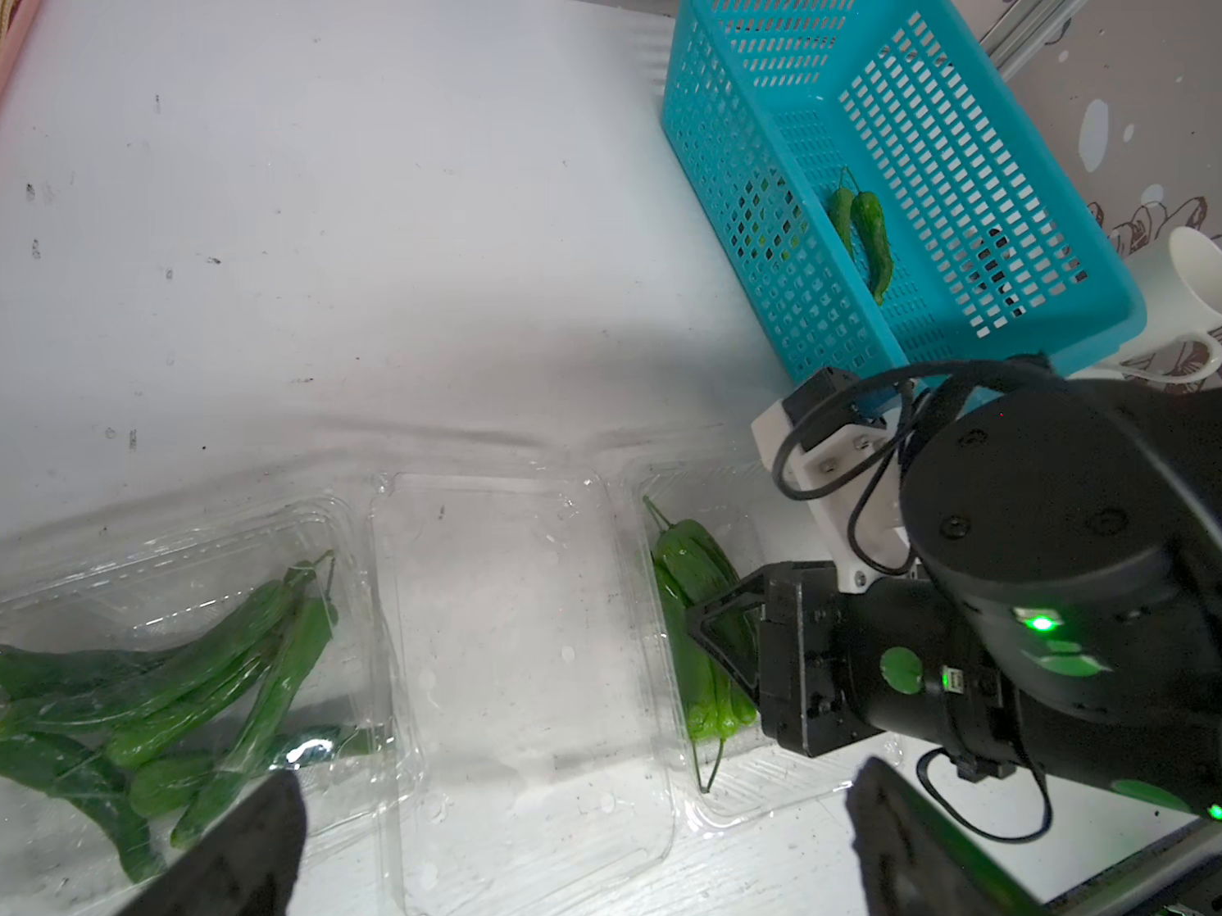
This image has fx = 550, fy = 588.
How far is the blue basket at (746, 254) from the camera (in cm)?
42.0
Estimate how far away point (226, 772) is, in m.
0.229
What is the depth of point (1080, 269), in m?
0.407
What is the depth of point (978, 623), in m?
0.132
